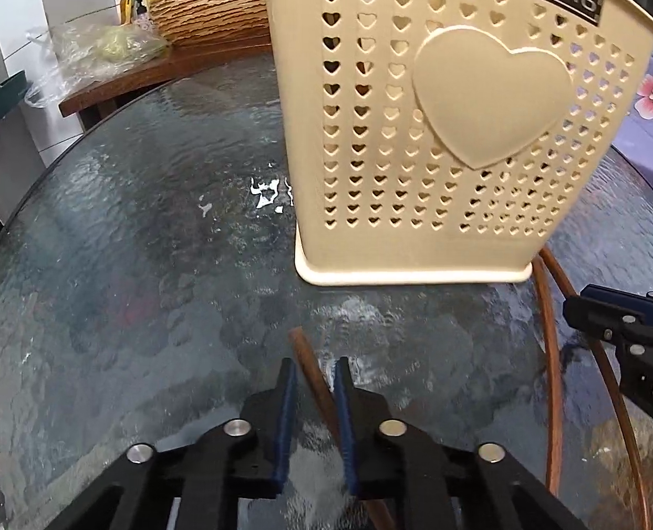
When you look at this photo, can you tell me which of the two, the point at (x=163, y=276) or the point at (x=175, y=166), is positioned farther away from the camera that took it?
the point at (x=175, y=166)

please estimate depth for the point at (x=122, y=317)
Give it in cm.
14.6 centimetres

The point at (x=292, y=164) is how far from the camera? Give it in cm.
11.0 centimetres

